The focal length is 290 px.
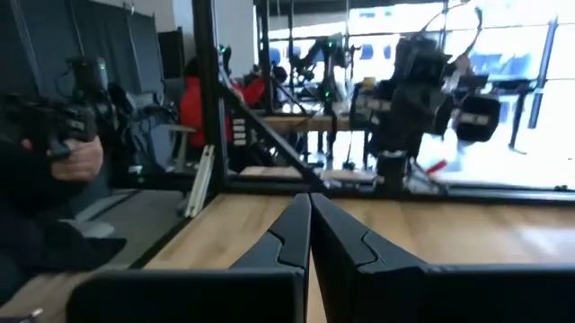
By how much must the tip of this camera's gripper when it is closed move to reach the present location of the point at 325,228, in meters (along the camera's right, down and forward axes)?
(0.001, 0.001, -0.028)

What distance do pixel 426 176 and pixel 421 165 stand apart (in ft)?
0.090

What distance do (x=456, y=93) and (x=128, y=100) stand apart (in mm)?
636

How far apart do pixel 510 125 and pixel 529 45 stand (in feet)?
3.402

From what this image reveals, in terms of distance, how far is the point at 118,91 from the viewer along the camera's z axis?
625 mm

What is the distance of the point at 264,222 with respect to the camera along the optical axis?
1.647ft

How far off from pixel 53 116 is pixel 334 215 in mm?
506

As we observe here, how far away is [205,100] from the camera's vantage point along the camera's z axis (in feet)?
1.899

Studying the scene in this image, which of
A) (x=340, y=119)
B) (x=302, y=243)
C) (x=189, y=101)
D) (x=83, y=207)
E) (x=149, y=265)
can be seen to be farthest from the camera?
(x=83, y=207)

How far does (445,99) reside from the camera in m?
0.377

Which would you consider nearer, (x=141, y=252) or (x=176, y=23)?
(x=141, y=252)

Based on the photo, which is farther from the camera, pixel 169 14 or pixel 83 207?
pixel 169 14

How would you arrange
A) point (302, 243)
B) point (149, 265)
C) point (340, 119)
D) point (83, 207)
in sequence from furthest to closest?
point (83, 207) → point (340, 119) → point (149, 265) → point (302, 243)

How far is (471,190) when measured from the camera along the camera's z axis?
55.5 centimetres

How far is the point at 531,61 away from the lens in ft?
12.214

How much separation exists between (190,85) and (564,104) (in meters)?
4.528

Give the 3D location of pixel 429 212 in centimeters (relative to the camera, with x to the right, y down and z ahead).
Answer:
(25.4, 9.6, 51.7)

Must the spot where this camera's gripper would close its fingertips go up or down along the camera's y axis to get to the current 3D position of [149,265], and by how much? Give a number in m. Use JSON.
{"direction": "down", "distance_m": 0.127}

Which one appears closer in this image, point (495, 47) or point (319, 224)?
point (319, 224)

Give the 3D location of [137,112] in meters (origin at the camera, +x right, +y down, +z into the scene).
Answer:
(-0.352, -0.108, 0.688)

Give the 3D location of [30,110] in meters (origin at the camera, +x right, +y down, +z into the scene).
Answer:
(-0.371, -0.069, 0.421)

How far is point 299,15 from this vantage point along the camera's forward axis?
156.38 inches

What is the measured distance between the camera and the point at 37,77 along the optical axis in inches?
78.23

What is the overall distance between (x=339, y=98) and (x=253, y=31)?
7.149ft

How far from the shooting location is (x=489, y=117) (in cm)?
37.9

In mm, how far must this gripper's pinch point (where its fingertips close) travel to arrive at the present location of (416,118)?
335

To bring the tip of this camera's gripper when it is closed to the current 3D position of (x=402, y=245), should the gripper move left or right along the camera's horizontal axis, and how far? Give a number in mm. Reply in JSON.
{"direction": "right", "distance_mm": 158}
